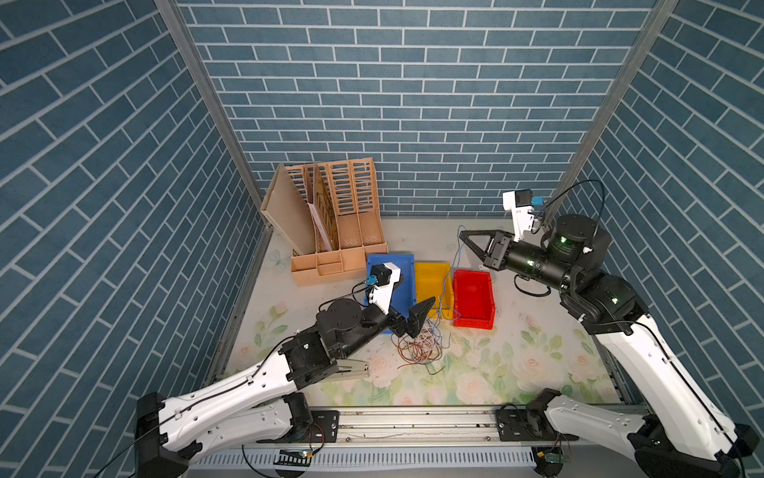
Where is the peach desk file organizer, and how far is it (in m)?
(336, 202), 1.161 m
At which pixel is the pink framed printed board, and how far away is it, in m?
(319, 210), 0.904 m
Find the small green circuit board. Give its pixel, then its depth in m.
(554, 458), 0.718 m
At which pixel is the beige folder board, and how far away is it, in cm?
(283, 203), 99.0 cm
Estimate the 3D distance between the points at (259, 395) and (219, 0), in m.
0.897
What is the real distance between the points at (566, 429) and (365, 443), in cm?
46.2
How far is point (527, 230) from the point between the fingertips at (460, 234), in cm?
12.0
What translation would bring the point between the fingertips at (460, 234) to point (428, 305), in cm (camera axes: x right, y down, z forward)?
-6.3, 14.4, 1.3
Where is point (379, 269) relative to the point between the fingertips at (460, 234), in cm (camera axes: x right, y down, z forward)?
-15.8, 6.5, -5.9
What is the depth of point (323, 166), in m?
1.029
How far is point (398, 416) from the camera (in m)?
0.782
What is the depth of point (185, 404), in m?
0.429
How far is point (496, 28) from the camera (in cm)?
75.2
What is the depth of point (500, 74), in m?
0.838
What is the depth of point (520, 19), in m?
0.743
